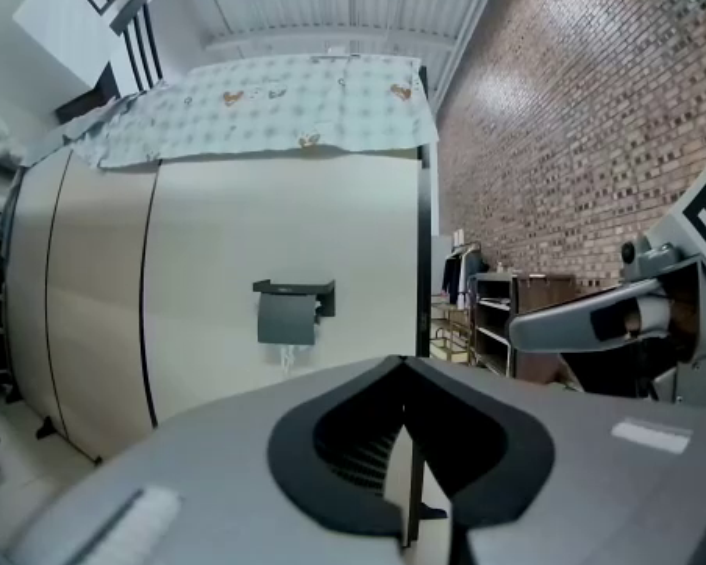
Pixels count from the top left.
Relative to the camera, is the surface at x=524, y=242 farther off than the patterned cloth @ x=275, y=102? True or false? true
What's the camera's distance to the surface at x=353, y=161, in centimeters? 60.9 centimeters
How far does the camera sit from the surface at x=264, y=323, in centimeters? 52.3 centimeters
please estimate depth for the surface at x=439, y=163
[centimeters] 496.5 centimeters
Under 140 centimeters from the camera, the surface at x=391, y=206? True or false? true
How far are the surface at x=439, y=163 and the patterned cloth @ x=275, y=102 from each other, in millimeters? 5478 millimeters
